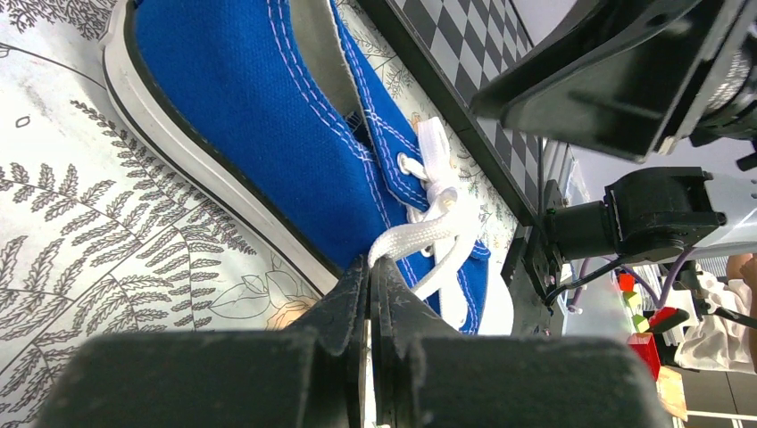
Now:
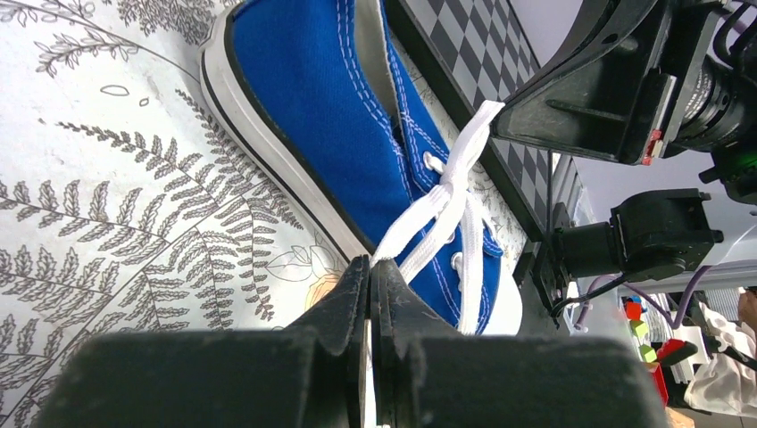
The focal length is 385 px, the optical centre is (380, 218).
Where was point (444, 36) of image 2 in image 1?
[419, 8]
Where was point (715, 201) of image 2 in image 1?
[718, 182]
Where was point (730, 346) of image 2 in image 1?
[719, 307]
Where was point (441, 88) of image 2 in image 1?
[418, 68]
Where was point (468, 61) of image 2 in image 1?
[447, 35]
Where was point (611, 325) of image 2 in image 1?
[605, 301]
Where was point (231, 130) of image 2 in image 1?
[152, 147]
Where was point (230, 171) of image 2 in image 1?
[156, 197]
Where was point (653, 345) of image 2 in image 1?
[646, 314]
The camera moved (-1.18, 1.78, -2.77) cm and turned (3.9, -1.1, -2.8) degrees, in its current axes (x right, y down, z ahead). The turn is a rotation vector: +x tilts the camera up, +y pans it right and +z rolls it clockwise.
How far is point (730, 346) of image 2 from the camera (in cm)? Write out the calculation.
In image 1: (719, 307)
Lens distortion: small
With the camera's turn undone = (719, 307) rotated by (-3.9, 1.1, 2.8) degrees = (734, 354)
Parallax in y = 354 - 346 = 8 px, too small to triangulate
Depth ~ 124.5 cm
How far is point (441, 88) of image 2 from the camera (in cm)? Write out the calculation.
In image 1: (418, 68)
Lens distortion: small
With the camera's turn undone = (418, 68) rotated by (-3.9, 1.1, 2.8) degrees = (431, 99)
Parallax in y = 99 - 88 = 11 px
Pixels from centre = 99 - 218 = -119 px
Depth = (focal length * move down - pixels from centre * move ahead) / parallax = (385 * 1.78 - (-119) * (-2.77)) / 11 = (685.3 - 329.63) / 11 = 355.67 / 11 = 32.3 cm
